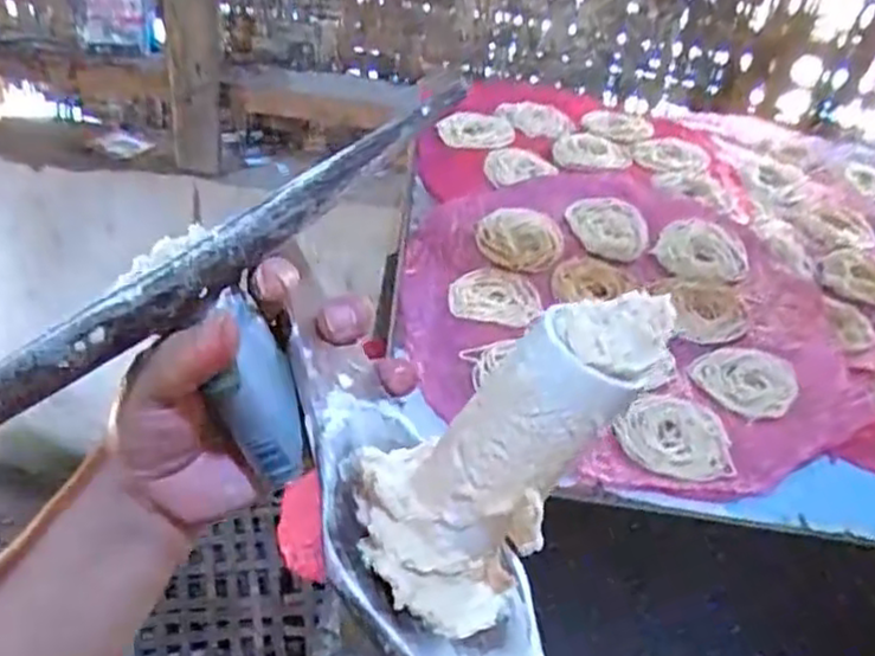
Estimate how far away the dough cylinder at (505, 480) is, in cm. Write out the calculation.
Opposite edges: (665, 294), (429, 627)
Physical size ≈ 11.2 cm
Size in pixels = √((665 − 429)² + (627 − 294)²) = 408 px
Focal length ≈ 820 px
Depth = focal length × physical size / size in pixels = 820 × 11.2 / 408 = 22.5 cm
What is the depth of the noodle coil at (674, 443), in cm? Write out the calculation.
Opposite edges: (612, 429), (735, 469)
Physical size ≈ 8.6 cm
Size in pixels = √((735 − 612)² + (469 − 429)²) = 129 px
Depth = focal length × physical size / size in pixels = 820 × 8.6 / 129 = 54.7 cm
